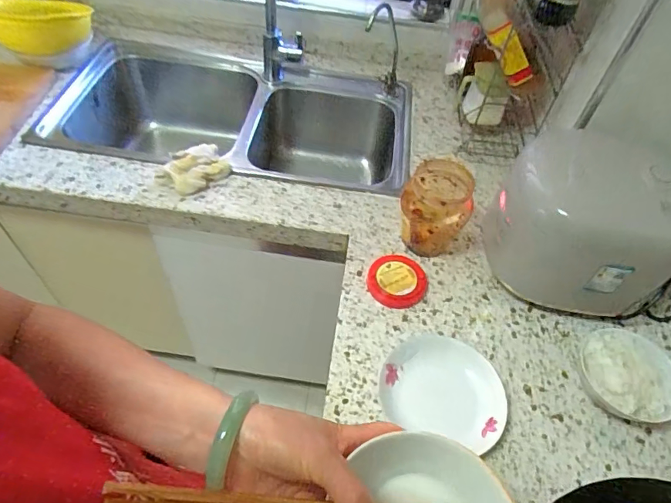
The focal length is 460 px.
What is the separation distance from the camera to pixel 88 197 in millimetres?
822

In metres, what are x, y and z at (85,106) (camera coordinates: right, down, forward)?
(-0.546, -0.318, 1.022)

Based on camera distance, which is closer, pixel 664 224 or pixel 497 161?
pixel 664 224

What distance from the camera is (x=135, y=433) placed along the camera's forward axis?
1.058 ft

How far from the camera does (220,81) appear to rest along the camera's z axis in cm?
114.1

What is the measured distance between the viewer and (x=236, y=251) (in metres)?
0.901

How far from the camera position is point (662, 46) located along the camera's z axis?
2.291 ft

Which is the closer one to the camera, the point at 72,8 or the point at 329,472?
the point at 329,472

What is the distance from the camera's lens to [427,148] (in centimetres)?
100.8

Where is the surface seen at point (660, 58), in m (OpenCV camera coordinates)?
(0.509, -0.302, 0.720)

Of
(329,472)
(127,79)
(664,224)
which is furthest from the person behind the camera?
(127,79)

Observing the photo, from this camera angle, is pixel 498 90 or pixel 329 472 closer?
pixel 329 472

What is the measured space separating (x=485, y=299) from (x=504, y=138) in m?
0.395

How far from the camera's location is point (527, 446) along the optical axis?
23.80 inches

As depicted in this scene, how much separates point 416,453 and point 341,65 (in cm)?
101.6

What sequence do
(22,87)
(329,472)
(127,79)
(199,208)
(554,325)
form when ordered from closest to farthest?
(329,472)
(554,325)
(199,208)
(22,87)
(127,79)

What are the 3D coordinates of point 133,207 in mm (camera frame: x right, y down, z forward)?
(-361, -78, 829)

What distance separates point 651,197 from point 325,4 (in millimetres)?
843

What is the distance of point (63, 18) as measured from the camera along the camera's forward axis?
953 mm

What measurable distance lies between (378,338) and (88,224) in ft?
2.029

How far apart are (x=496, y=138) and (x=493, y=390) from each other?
22.12 inches

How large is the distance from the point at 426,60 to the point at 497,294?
2.224 feet

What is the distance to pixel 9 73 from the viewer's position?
3.138 feet
